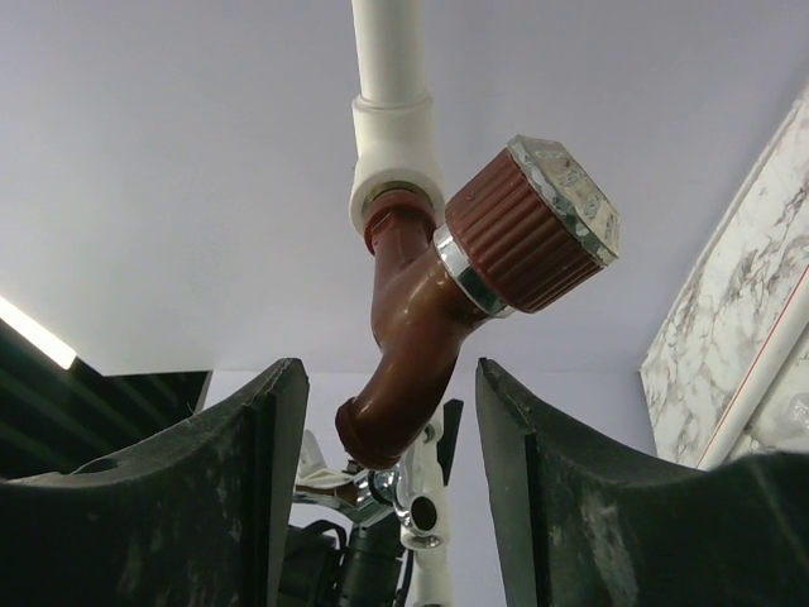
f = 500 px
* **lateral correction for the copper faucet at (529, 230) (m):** right: 0.03
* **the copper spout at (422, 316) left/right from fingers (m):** right: 0.01
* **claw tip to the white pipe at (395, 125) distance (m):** 0.10
